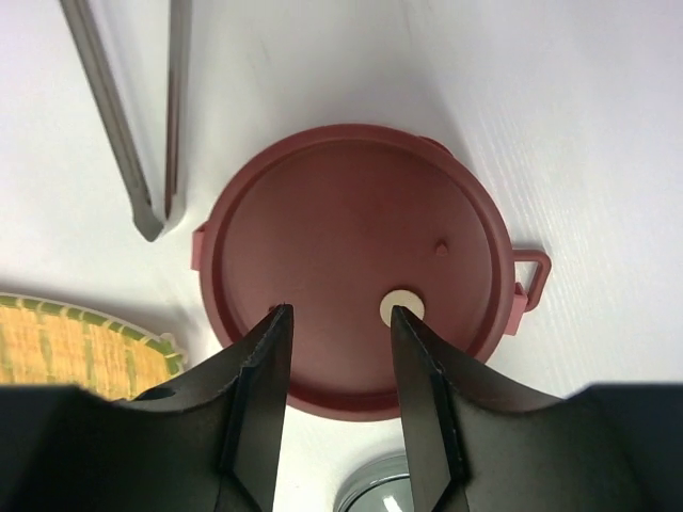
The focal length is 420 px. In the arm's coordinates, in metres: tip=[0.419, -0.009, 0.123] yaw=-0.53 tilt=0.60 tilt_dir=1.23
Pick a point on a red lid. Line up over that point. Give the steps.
Red lid: at (347, 213)
Going straight down, the gripper lands at: (355, 275)
Gap right in the picture ≈ -0.003 m
Gap up in the picture ≈ 0.029 m
Picture right, in the arm's axes = (cos(yaw), sin(yaw)) = (cos(-0.53), sin(-0.53)) = (0.863, -0.506)
Picture up, in the arm's axes = (-sin(yaw), cos(yaw)) = (0.506, 0.863)
Move = gap right × picture right + gap up × picture up = -0.003 × (0.863, -0.506) + 0.029 × (0.506, 0.863) = (0.012, 0.027) m
Target = tip + move = (0.419, -0.009) + (0.012, 0.027) = (0.431, 0.018) m
Length of the move = √(0.012² + 0.027²) = 0.030 m
Lined up already (within 0.02 m)? 0.030 ≥ 0.02, so no
